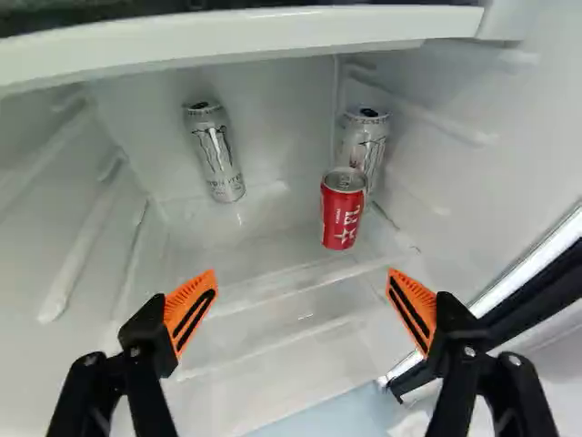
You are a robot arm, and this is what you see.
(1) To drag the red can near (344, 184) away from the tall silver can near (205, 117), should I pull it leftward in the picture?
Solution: no
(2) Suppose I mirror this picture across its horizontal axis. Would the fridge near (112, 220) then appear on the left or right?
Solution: left
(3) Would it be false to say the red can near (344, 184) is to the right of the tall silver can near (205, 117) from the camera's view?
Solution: no
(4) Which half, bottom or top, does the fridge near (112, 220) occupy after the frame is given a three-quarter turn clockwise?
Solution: bottom
